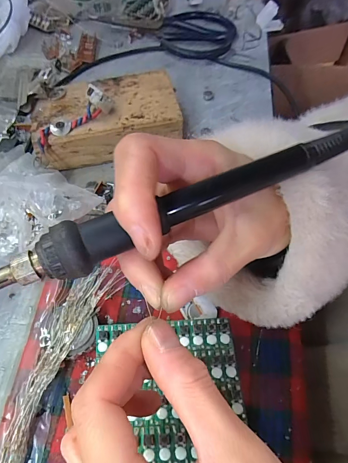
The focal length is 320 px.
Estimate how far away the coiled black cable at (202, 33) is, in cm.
43.2
